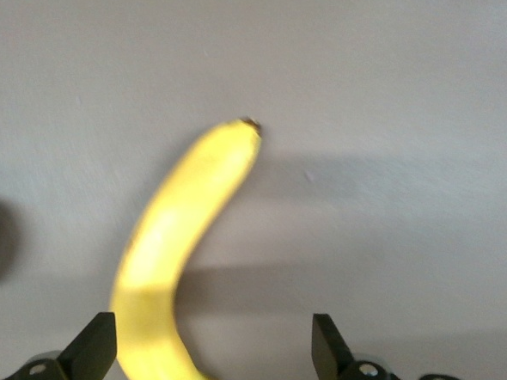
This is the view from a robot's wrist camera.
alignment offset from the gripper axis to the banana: Left by 0.8 cm and up by 7.4 cm
